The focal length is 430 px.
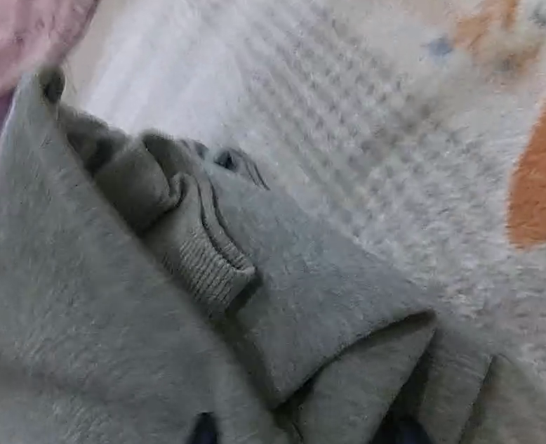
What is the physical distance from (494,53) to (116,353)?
14.8cm

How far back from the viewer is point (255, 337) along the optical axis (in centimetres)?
11.3

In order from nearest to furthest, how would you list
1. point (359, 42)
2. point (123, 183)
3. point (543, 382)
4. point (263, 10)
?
1. point (543, 382)
2. point (123, 183)
3. point (359, 42)
4. point (263, 10)

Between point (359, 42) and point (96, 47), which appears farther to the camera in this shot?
point (96, 47)

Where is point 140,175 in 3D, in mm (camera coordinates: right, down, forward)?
(-41, -15, 130)

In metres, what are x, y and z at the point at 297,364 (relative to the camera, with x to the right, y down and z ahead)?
(0.006, 0.036, 0.106)

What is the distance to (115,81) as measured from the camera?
0.31 metres

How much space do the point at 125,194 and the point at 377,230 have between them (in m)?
0.08

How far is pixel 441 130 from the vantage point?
12.7 centimetres

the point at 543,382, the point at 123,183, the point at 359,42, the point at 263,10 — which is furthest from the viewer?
the point at 263,10

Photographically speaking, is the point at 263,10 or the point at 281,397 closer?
the point at 281,397

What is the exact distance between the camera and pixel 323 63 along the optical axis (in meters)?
0.16

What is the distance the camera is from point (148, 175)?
13.0 cm

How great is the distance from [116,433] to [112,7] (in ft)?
1.22

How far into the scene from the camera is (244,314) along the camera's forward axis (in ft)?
0.38

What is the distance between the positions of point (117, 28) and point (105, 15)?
5.8 centimetres

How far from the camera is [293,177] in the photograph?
0.17 meters

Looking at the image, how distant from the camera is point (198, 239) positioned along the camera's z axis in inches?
4.72

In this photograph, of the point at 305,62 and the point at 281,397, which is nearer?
the point at 281,397

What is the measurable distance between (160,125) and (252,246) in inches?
5.90

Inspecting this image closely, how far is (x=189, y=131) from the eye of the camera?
0.724 ft

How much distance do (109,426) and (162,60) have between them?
21.5 cm

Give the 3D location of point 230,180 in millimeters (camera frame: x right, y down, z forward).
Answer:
(-13, -13, 131)
